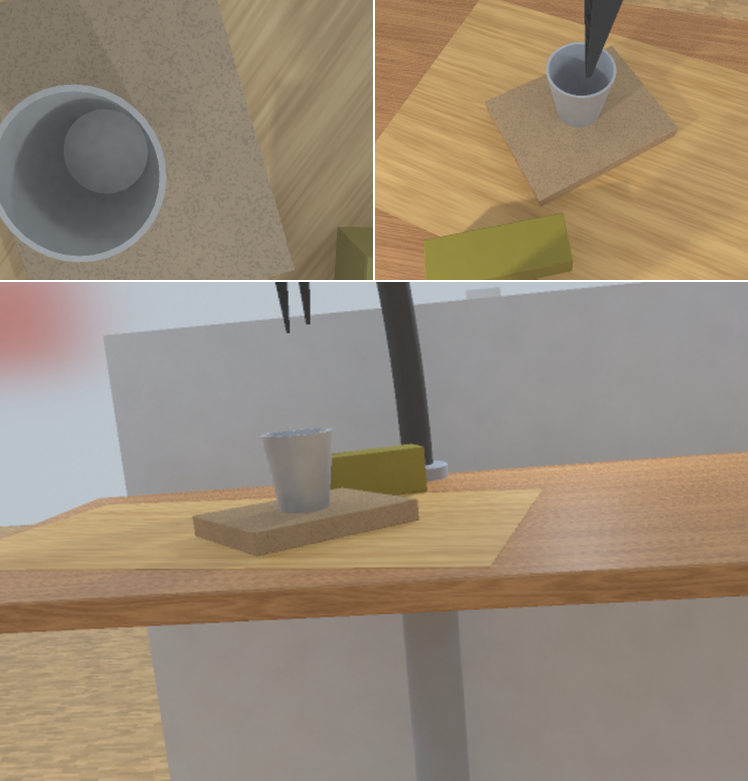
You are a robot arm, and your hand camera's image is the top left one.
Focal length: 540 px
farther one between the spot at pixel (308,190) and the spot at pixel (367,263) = spot at pixel (308,190)
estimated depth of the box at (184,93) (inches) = 12.9
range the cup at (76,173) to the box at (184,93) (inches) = 3.2
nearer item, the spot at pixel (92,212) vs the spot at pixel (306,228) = spot at pixel (92,212)
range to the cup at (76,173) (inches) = 12.9
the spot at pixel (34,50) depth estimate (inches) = 12.8
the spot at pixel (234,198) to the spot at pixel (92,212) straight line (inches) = 3.5
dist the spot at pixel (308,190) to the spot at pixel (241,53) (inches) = 3.9
